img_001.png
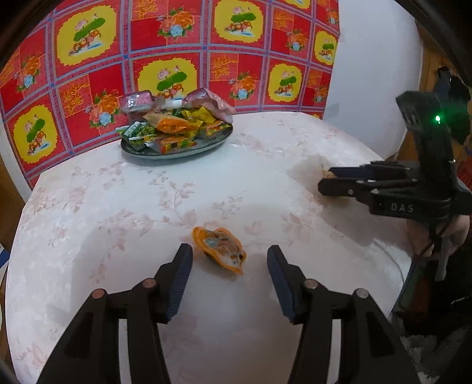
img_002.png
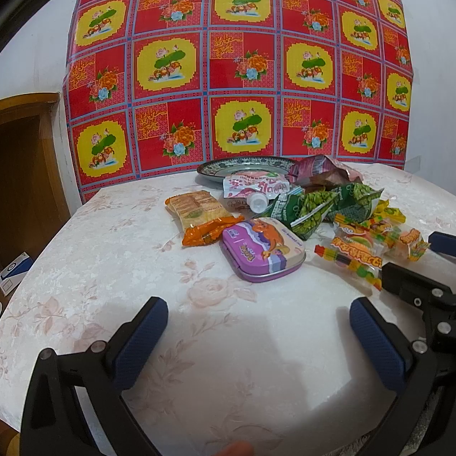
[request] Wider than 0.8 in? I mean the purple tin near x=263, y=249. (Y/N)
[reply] Y
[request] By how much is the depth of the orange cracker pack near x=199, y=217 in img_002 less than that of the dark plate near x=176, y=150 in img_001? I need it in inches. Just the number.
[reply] 1.6
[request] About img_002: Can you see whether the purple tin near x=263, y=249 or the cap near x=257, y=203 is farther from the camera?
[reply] cap
